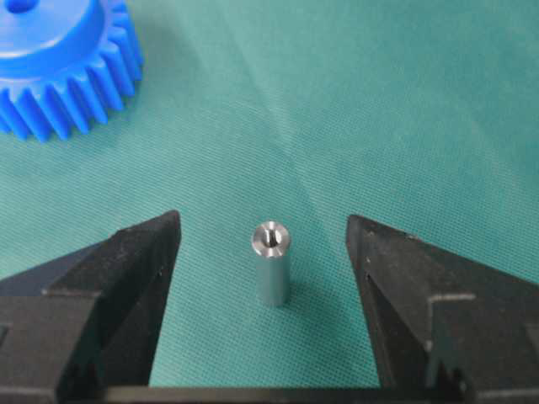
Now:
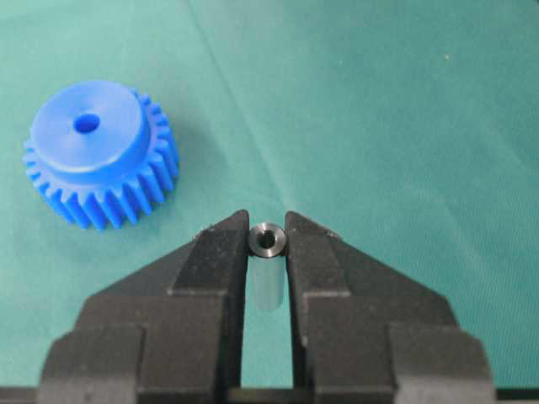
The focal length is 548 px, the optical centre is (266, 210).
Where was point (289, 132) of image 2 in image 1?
[278, 31]
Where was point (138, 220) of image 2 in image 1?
[90, 129]
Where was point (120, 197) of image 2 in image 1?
[63, 95]
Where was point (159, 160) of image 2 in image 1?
[114, 51]
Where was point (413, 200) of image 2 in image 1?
[429, 108]
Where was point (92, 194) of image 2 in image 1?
[27, 90]
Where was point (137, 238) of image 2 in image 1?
[89, 151]
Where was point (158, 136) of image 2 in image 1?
[114, 24]
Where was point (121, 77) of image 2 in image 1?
out of view
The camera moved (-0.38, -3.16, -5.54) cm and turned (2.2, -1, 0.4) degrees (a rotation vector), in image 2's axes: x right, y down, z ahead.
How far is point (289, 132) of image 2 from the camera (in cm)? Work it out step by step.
In image 1: (278, 31)
Lens distortion: small
Without the rotation = (278, 31) rotated by (-2.2, 1, -0.4) degrees = (286, 54)
Disparity in y = 54 - 132 = -78 px
Pixels from centre = 54 - 210 = -156 px
Depth = (focal length * move down - pixels from centre * move ahead) / disparity = (548 * (-3.16) - (-156) * (-5.54)) / (-78) = (-1731.68 - 864.24) / (-78) = -2595.92 / (-78) = 33.3 cm
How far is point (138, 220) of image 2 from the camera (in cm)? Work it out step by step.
In image 1: (90, 129)
Lens distortion: small
Without the rotation = (90, 129) rotated by (-2.2, 1, -0.4) degrees = (101, 152)
Disparity in y = 152 - 220 = -68 px
Pixels from centre = 152 - 210 = -58 px
Depth = (focal length * move down - pixels from centre * move ahead) / disparity = (548 * (-3.16) - (-58) * (-5.54)) / (-68) = (-1731.68 - 321.32) / (-68) = -2053 / (-68) = 30.2 cm
